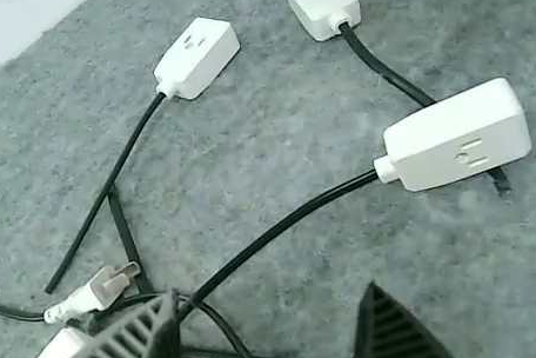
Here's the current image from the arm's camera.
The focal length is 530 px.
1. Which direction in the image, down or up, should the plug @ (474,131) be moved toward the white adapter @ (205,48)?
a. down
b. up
b. up
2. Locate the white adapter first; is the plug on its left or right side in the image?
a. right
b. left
a. right
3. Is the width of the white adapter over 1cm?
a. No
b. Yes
b. Yes
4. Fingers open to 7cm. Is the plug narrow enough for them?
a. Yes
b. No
a. Yes
